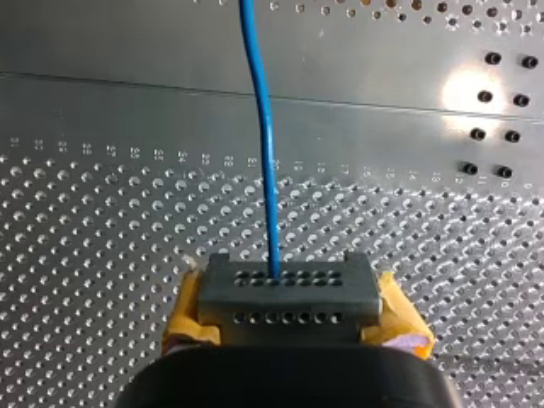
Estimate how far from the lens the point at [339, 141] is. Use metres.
0.43
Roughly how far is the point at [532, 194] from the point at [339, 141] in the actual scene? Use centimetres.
18
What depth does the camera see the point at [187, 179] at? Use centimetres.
45
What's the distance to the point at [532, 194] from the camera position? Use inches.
18
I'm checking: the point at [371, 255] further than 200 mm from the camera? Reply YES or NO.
YES
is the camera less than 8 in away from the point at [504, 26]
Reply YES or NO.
NO
